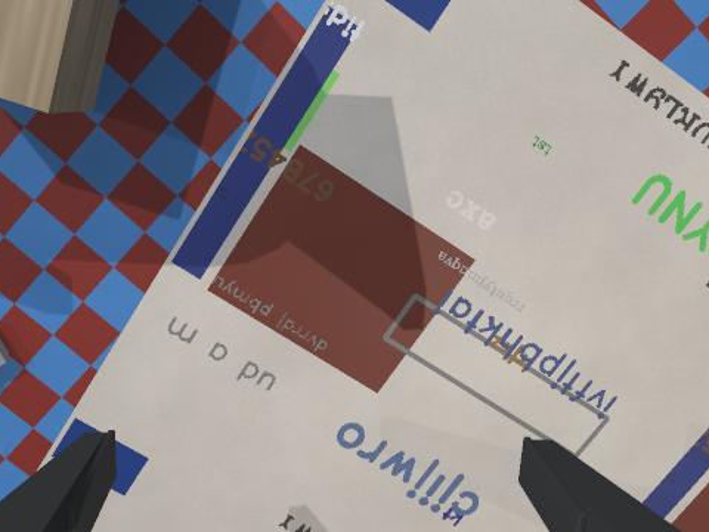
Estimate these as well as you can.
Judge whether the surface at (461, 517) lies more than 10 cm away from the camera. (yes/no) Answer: yes
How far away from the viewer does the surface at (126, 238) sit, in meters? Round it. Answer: 0.19 m
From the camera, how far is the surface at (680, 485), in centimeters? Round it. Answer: 22 cm
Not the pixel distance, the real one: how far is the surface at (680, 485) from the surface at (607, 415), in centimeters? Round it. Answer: 4 cm
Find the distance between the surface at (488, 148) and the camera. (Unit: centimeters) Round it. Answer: 19 cm
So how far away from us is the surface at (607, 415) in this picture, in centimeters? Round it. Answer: 21 cm
